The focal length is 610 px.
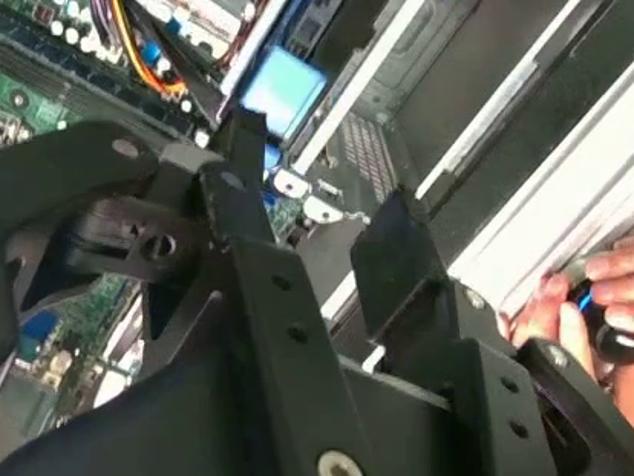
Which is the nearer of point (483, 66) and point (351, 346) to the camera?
point (351, 346)

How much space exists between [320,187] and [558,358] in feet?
0.442

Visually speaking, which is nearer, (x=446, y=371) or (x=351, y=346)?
(x=446, y=371)

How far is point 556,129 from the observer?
202 millimetres

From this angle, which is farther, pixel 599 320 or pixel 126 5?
pixel 599 320

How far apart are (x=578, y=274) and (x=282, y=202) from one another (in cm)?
21.1

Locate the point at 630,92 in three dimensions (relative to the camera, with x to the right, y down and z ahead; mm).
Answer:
(191, -89, 378)

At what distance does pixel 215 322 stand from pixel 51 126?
0.323 m

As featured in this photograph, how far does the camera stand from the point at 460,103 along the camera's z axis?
0.899ft

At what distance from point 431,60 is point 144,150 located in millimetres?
285

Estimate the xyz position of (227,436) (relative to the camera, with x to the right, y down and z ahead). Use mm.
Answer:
(-10, 23, 69)

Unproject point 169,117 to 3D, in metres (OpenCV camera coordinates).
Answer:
(-0.085, -0.070, 0.345)

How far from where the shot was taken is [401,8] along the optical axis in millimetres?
201

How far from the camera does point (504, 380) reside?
96 mm

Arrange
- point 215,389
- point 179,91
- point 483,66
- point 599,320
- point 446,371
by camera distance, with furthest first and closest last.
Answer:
point 599,320 > point 179,91 > point 483,66 > point 446,371 > point 215,389

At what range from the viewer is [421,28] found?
13.71 inches

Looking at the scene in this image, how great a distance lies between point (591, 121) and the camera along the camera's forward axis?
1.279ft

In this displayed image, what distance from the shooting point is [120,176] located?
96 millimetres

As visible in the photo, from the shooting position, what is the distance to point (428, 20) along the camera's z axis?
0.346 m

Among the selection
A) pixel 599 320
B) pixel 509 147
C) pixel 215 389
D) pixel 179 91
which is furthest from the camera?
pixel 599 320

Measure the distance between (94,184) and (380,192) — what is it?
187 millimetres

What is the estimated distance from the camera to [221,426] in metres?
0.070
